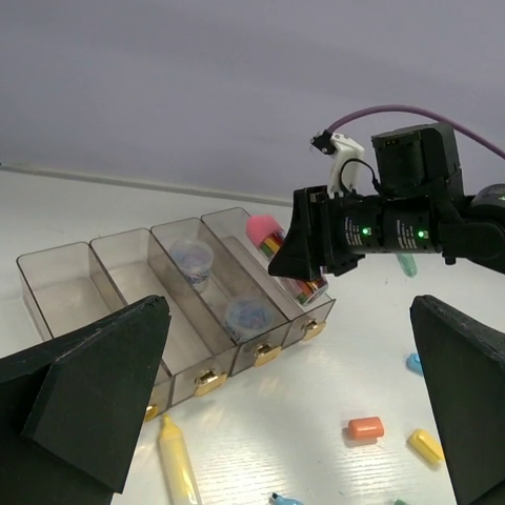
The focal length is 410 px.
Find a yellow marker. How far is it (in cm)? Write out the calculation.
Location: (176, 458)
Edge pixels: (161, 465), (189, 458)
Span in pixels = sqrt((189 - 161)**2 + (465 - 458)**2) = 29 px
Actual span ~ 2.7 cm
Depth = focal length * actual span / span in pixels = 410 * 2.7 / 29 = 38.2 cm
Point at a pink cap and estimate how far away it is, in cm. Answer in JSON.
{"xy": [264, 226], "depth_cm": 51.0}
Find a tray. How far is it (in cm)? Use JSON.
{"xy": [60, 279], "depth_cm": 51.5}
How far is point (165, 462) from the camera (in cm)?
40.0
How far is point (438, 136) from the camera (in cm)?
34.3
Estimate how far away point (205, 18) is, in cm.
59.8
